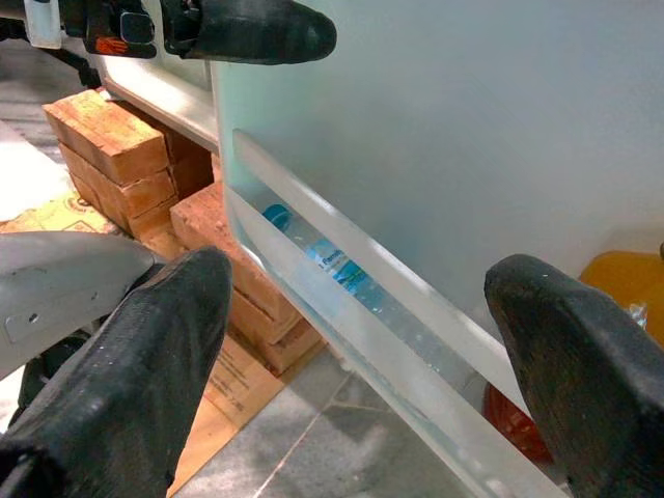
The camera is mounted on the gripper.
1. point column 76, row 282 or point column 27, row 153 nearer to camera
point column 76, row 282
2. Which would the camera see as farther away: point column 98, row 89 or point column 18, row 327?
point column 98, row 89
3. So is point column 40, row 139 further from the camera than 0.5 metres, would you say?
yes
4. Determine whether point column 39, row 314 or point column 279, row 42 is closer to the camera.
point column 279, row 42
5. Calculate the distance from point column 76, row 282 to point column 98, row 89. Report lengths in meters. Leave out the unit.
0.621
